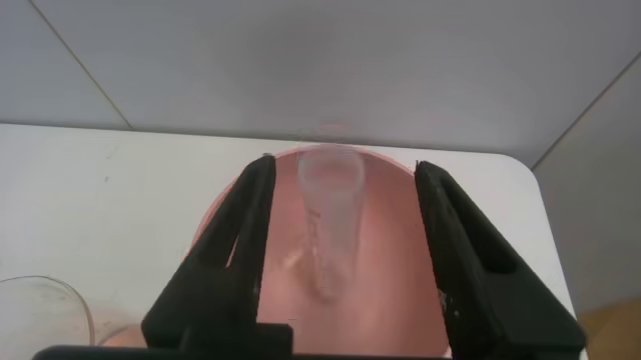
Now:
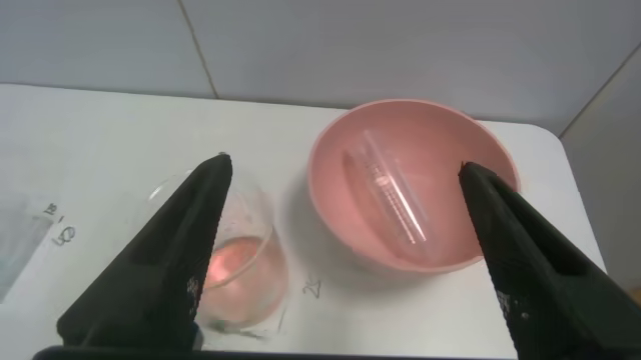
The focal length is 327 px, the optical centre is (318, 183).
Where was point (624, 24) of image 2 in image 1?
[608, 42]
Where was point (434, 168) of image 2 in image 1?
[374, 225]
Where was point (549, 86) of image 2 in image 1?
[519, 113]
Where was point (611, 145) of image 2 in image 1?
[595, 174]
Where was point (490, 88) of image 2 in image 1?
[448, 115]
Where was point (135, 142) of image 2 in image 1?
[24, 188]
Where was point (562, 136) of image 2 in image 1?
[535, 167]
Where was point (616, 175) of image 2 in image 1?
[601, 203]
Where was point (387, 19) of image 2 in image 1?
[308, 37]
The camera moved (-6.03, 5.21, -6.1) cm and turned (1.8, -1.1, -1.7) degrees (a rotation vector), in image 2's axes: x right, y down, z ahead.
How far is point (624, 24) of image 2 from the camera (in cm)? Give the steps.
Match in image 1: (608, 42)
Lens distortion: small
With the camera's turn undone = (608, 42) rotated by (-1.8, 1.1, 1.7) degrees = (620, 60)
Shift in y = 60 - 24 = 36 px
Pixels from centre = 60 - 183 = -123 px
Depth = (focal length * move down - pixels from centre * move ahead) / shift = (327 * 5.21 - (-123) * (-6.1)) / 36 = (1703.67 - 750.3) / 36 = 953.37 / 36 = 26.5 cm
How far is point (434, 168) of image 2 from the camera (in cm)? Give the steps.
Match in image 1: (374, 225)
Lens distortion: small
With the camera's turn undone = (374, 225) rotated by (-1.8, 1.1, 1.7) degrees = (379, 237)
Shift in y = 237 - 168 = 69 px
Pixels from centre = 237 - 183 = 54 px
Depth = (focal length * move down - pixels from centre * move ahead) / shift = (327 * 5.21 - 54 * (-6.1)) / 69 = (1703.67 - (-329.4)) / 69 = 2033.07 / 69 = 29.5 cm
